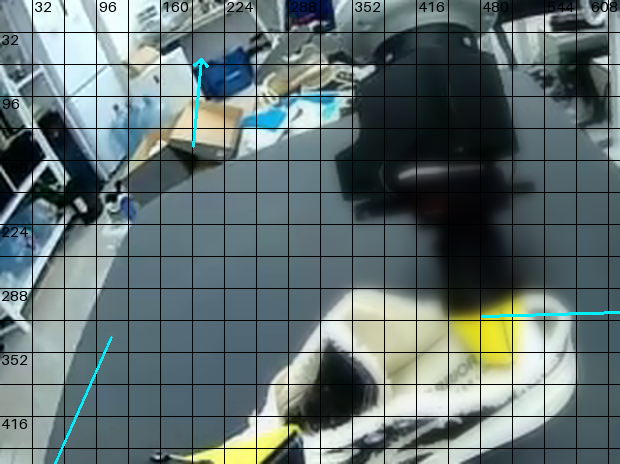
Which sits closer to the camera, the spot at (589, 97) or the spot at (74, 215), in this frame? spot at (589, 97)
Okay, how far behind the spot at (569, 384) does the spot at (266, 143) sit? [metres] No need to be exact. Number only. 1.0
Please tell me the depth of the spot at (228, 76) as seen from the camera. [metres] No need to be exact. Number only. 4.2
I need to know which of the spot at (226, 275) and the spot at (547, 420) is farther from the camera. spot at (226, 275)
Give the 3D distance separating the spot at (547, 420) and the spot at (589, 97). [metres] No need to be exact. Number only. 1.9
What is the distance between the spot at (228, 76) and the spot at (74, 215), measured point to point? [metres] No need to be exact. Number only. 1.8
